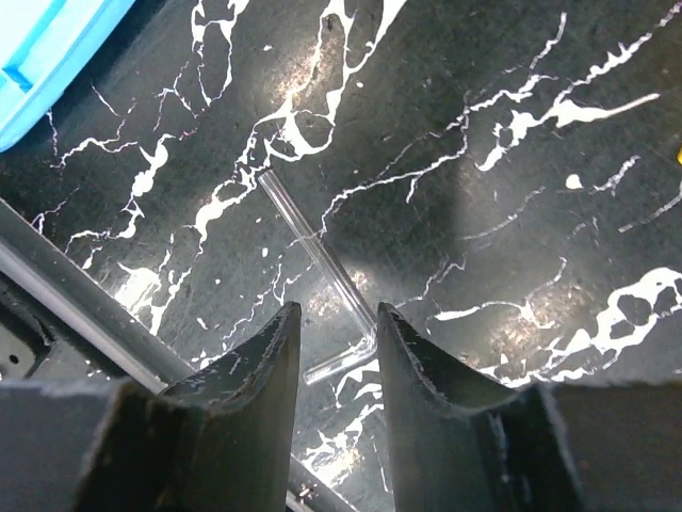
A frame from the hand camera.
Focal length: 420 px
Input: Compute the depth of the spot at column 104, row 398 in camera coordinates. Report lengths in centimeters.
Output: Approximately 3.4 centimeters
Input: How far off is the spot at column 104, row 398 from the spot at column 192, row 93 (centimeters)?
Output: Approximately 16.9 centimeters
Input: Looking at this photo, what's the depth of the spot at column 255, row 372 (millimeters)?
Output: Approximately 84 millimeters
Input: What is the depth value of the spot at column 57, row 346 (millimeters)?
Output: Approximately 233 millimeters
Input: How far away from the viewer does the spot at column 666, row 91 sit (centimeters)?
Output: Approximately 14.7 centimeters
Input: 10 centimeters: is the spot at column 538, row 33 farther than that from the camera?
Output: Yes
